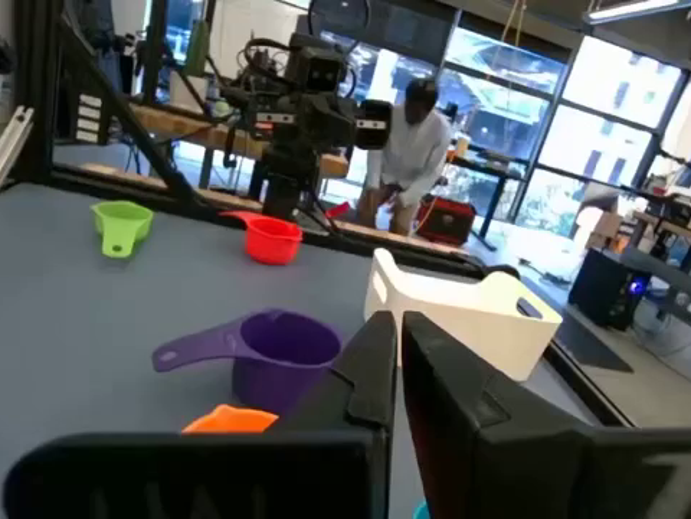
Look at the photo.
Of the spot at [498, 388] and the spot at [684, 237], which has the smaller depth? The spot at [498, 388].
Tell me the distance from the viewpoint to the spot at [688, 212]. 3.3 m.
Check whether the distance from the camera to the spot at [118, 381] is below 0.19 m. No.
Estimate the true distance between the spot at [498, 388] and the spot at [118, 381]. 0.3 m.
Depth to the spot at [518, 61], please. 4.5 m.
